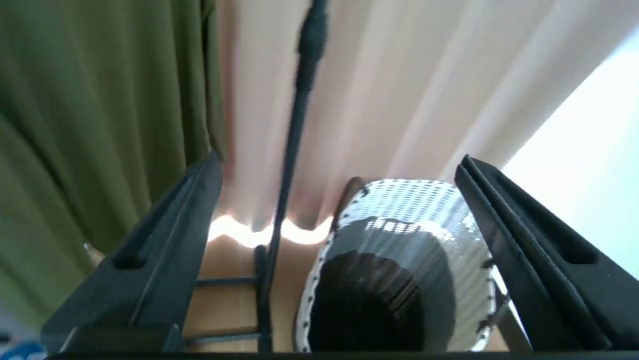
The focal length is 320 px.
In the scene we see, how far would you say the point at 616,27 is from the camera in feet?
2.24

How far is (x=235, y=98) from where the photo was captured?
27.24 inches

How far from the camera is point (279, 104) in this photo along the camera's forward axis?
74.4 centimetres

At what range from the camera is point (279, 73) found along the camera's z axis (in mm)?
678

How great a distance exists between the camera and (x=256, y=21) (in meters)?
0.57

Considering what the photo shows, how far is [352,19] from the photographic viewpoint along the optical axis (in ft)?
2.08

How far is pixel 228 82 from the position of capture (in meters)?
0.66

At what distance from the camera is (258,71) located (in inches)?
25.85

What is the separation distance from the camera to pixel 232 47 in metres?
0.60
